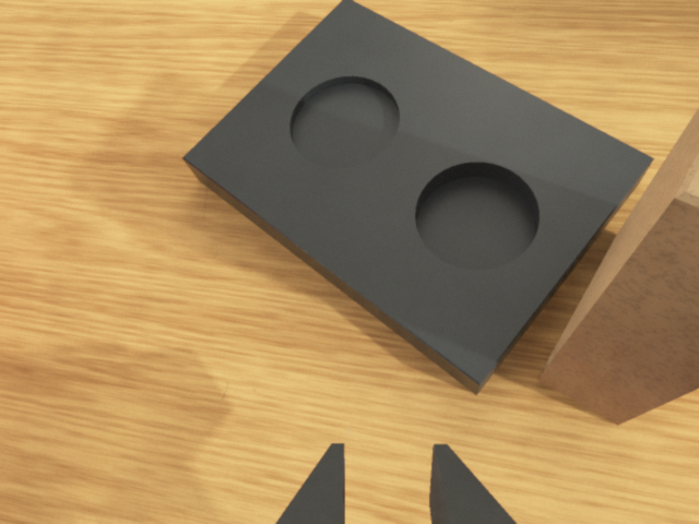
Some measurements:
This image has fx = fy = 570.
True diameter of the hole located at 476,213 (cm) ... 3.8
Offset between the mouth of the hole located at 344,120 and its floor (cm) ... 0.4
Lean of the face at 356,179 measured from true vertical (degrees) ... 90
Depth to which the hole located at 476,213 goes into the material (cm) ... 0.9
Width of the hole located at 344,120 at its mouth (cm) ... 3.9
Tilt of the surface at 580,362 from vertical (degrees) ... 0
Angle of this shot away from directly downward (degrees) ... 24
